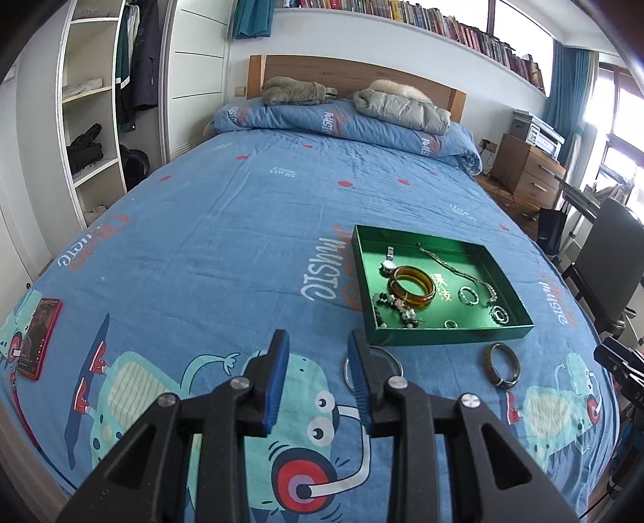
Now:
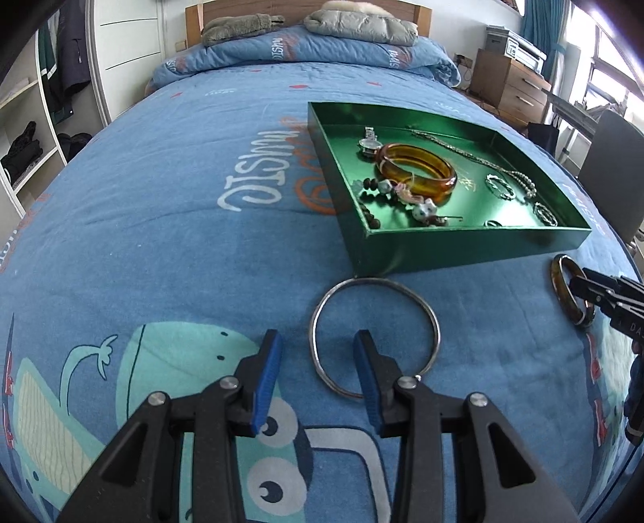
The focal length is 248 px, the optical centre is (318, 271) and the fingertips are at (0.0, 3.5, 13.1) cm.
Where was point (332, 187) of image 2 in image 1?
[362, 295]
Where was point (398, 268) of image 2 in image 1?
[388, 343]
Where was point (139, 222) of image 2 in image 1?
[248, 290]
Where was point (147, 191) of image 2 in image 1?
[249, 268]
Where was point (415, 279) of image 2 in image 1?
[395, 349]
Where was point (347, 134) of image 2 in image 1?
[376, 250]
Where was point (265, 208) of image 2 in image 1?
[327, 301]
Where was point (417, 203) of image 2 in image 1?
[405, 310]
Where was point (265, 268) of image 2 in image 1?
[326, 333]
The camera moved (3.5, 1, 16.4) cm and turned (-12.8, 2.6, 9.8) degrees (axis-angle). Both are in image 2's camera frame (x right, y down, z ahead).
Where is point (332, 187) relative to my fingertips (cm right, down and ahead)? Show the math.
Same point in image 1: (362, 295)
Lens distortion: too large to triangulate
Depth ≈ 16.8 cm
Right of the camera ≈ 1.0 cm
Down from the camera ≈ -5.9 cm
From the fingertips = (right, down, depth) - fingertips = (1.0, -5.9, 16.8) - (0.0, 3.5, 13.1) = (1.0, -9.4, 3.7) cm
If I closed now, would that point be between the fingertips? no
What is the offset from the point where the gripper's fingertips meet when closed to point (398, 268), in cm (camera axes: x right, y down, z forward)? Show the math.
Same point in image 1: (388, 343)
Lens distortion: too large to triangulate
Depth ≈ 13.6 cm
Right of the camera ≈ 4.6 cm
Down from the camera ≈ -0.2 cm
From the fingertips = (right, down, depth) - fingertips = (4.6, -0.2, 13.6) - (0.0, 3.5, 13.1) = (4.6, -3.7, 0.5) cm
If I closed now, would that point be between the fingertips? no
